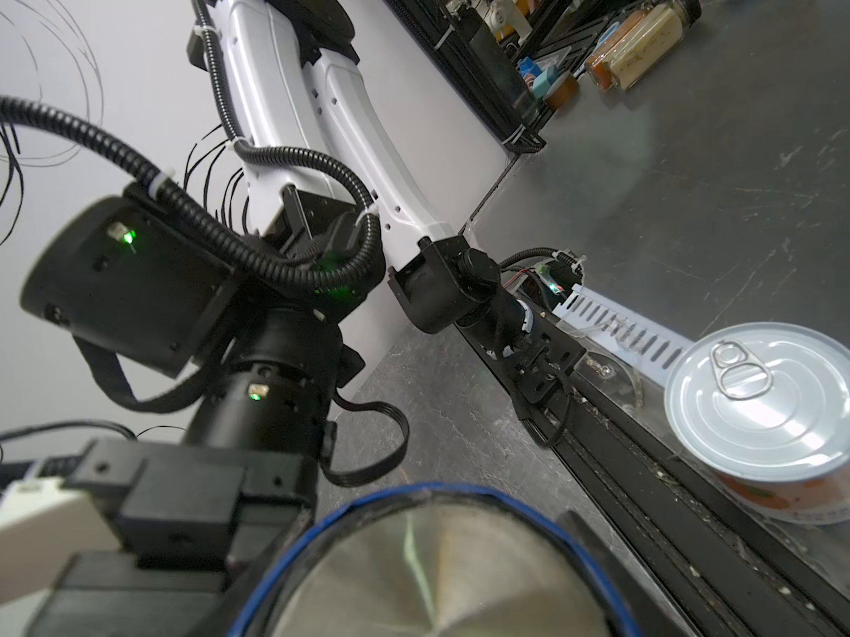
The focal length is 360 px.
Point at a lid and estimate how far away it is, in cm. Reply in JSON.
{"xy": [771, 399], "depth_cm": 16.7}
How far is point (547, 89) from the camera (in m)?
0.69
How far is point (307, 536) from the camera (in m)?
0.07
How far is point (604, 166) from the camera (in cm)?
45.1
